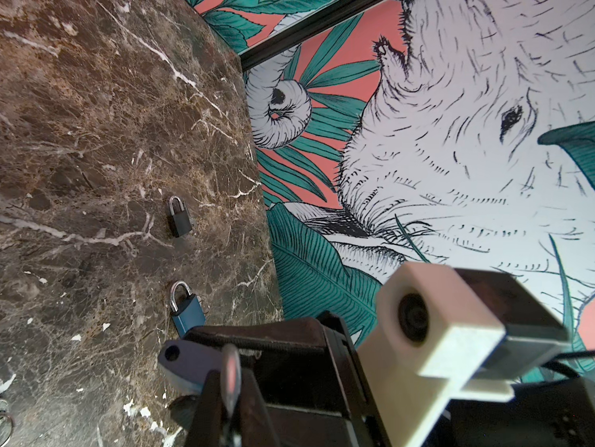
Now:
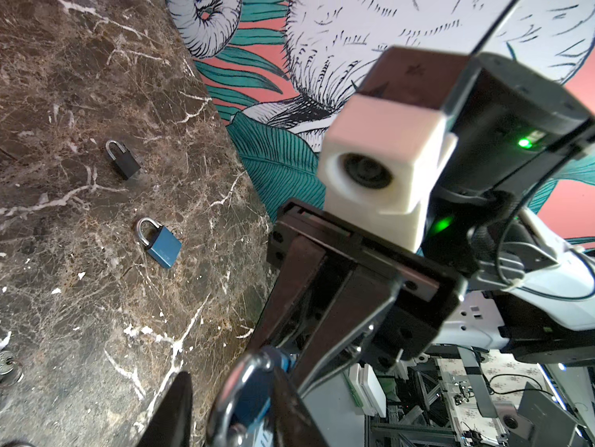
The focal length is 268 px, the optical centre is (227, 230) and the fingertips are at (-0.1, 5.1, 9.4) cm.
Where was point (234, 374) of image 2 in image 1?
out of view
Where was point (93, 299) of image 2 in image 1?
[107, 358]
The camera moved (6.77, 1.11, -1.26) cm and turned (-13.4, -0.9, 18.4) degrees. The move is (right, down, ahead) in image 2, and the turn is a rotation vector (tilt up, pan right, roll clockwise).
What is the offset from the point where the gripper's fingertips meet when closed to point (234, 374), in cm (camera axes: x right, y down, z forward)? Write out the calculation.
Match in image 1: out of view, so can't triangulate
Estimated depth ≈ 8.3 cm
Right of the camera ≈ 0.2 cm
Down from the camera ≈ 4.2 cm
From the fingertips = (right, down, depth) - fingertips = (0.2, 4.2, 8.3) - (-0.1, 5.1, 9.4) = (0.3, -0.9, -1.1) cm
Between the fingers? maybe
